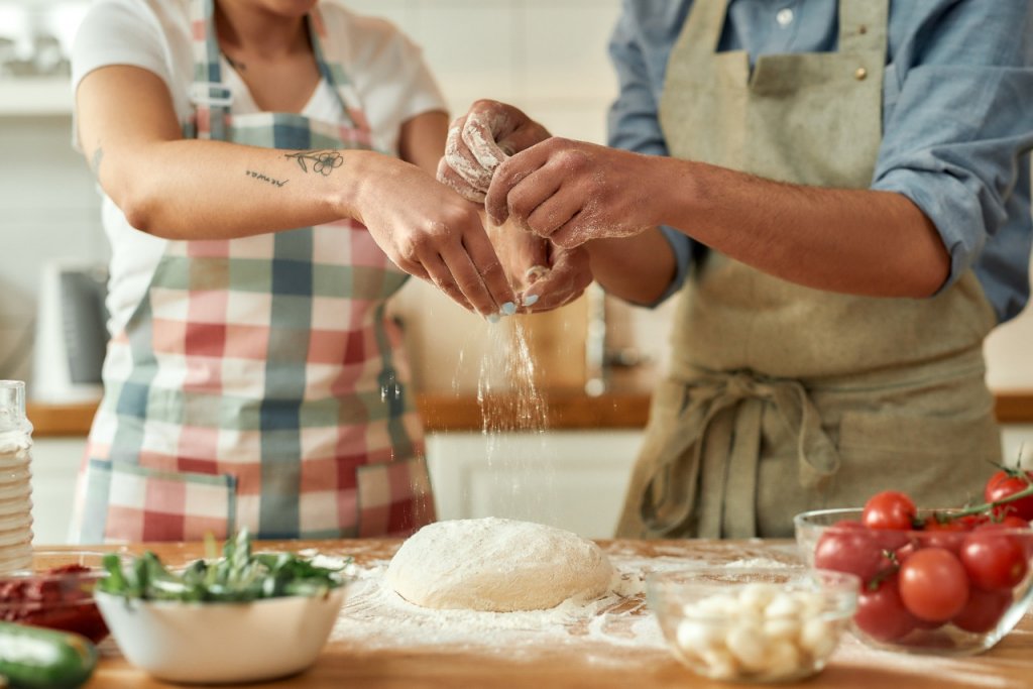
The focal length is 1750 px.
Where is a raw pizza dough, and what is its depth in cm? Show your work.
Location: (498, 566)
Edge pixels: (388, 566), (611, 566)
Size in pixels = 611 - 388 = 223 px
True size ≈ 17.4 cm
Distance = focal length × true size / size in pixels = 1750 × 17.4 / 223 = 136.5 cm
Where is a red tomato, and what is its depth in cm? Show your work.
Location: (934, 585)
Edge pixels: (922, 549), (945, 620)
Size in pixels = √((945 - 922)² + (620 - 549)²) = 75 px
True size ≈ 4.9 cm
Distance = focal length × true size / size in pixels = 1750 × 4.9 / 75 = 114.3 cm
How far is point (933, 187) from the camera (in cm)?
154.9
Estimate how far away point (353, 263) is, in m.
1.706
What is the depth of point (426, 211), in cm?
131.7
